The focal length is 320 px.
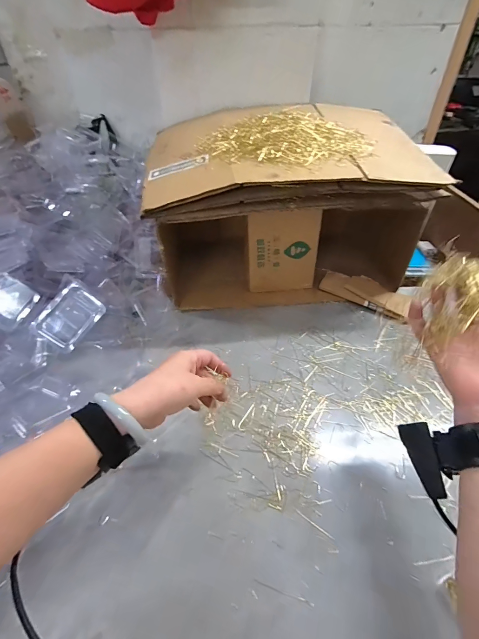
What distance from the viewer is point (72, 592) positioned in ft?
1.130

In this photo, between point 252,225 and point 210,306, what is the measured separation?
0.646 feet

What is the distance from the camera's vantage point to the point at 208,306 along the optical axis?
2.302 ft

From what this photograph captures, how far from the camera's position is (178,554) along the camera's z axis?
37.9 cm

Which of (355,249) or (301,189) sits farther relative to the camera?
(355,249)

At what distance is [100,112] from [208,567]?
3.330ft

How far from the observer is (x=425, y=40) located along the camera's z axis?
0.793 metres

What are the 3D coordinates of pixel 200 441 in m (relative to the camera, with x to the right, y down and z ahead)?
(-0.058, 0.182, 0.470)

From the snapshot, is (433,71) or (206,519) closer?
(206,519)

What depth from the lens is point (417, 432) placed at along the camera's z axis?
1.075 ft

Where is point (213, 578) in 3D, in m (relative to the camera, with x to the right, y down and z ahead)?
(-0.030, 0.296, 0.361)

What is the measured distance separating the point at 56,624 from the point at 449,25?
4.348 feet

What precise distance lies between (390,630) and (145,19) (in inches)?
40.52

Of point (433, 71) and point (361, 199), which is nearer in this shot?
point (361, 199)

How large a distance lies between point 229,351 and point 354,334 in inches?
10.08

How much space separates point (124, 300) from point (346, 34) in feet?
2.654

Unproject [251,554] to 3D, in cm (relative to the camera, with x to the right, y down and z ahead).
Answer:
(1.4, 27.8, 37.5)

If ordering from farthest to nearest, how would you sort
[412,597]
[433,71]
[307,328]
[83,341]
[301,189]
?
[433,71] > [307,328] > [83,341] > [301,189] > [412,597]

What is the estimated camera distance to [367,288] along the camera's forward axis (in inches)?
27.91

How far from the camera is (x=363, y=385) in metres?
0.546

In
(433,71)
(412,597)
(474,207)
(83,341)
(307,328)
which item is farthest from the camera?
(433,71)

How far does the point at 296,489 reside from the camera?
0.418 meters

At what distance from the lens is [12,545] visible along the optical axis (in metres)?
0.249
